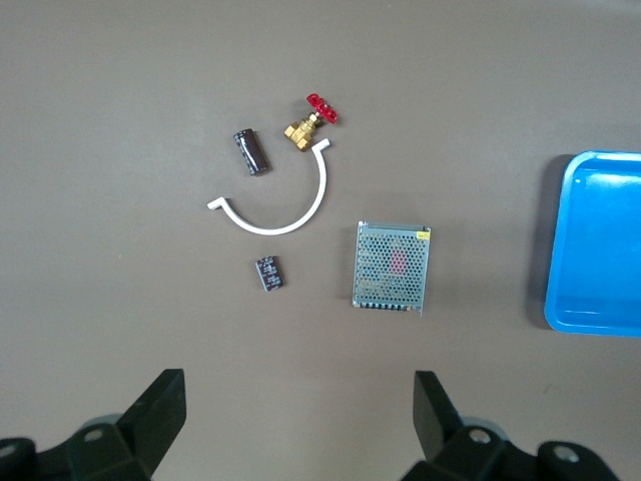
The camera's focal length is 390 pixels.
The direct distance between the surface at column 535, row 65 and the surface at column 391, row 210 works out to 28.7 cm.
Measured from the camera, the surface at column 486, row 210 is 57.6 cm away.
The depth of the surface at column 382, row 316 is 60.3 cm.
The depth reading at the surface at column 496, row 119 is 55.7 cm.
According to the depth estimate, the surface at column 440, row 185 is 57.2 cm from the camera.
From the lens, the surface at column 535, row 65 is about 54.5 cm away.
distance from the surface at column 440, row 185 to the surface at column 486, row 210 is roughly 7.9 cm
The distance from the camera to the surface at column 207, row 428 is 63.8 cm.
